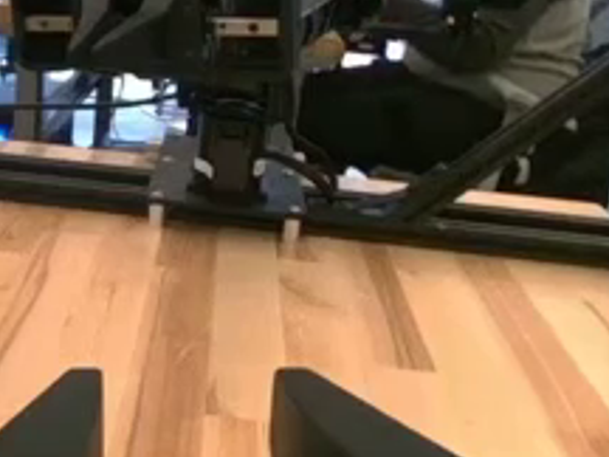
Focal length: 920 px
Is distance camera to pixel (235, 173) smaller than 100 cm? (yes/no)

yes

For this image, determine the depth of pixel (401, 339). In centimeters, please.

58.7 cm

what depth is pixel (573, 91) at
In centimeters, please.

73.8 cm

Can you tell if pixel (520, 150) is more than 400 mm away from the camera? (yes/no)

yes

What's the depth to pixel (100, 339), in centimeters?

51.8 cm

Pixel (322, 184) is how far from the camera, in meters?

0.769 m

